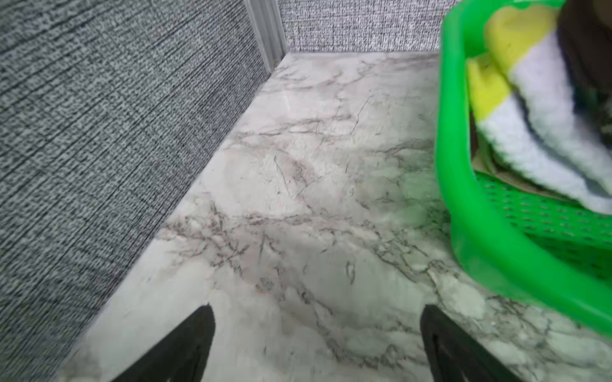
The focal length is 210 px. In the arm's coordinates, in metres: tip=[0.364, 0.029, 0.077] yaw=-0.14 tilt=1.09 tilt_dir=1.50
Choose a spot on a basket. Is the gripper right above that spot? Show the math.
Basket: at (464, 198)
Going straight down, the gripper lands at: (326, 330)
Error right in the picture ≈ 0.069 m
Error up in the picture ≈ 0.037 m
Picture right, in the arm's axes = (cos(yaw), sin(yaw)) = (cos(-0.14), sin(-0.14)) = (0.990, -0.140)
Picture up, in the arm's axes = (-sin(yaw), cos(yaw)) = (0.140, 0.990)
Move = error right × picture right + error up × picture up = 0.069 × (0.990, -0.140) + 0.037 × (0.140, 0.990) = (0.073, 0.027) m
Goal = tip + move = (0.364, 0.029) + (0.073, 0.027) = (0.437, 0.056) m
Distance to move = √(0.073² + 0.027²) = 0.078 m
Lined up (within 0.02 m)? 0.078 ≥ 0.02, so no
